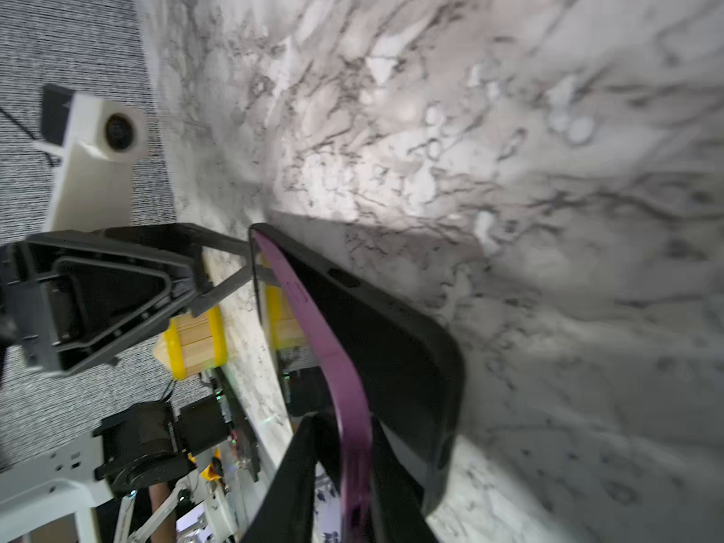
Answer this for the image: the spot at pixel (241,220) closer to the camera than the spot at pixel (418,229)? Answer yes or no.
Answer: No.
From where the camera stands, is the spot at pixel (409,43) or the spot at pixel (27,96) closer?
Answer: The spot at pixel (409,43).
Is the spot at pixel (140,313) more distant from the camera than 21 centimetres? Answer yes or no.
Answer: No.
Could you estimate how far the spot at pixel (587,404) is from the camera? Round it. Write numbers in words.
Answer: Seven centimetres.
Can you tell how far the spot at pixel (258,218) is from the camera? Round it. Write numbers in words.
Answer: Twenty centimetres.
